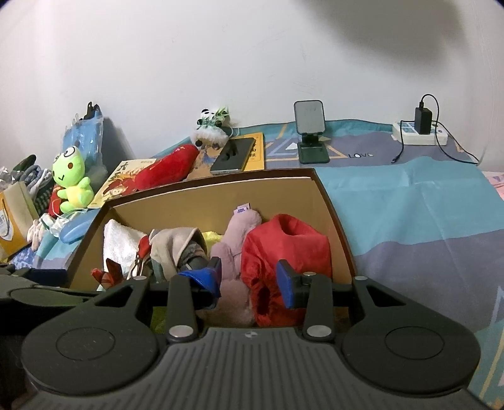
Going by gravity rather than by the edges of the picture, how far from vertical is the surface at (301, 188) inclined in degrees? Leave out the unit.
11
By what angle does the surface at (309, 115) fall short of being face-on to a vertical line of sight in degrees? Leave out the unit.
60
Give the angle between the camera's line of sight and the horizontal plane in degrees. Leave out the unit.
39
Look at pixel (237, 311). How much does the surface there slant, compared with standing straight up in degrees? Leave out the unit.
61
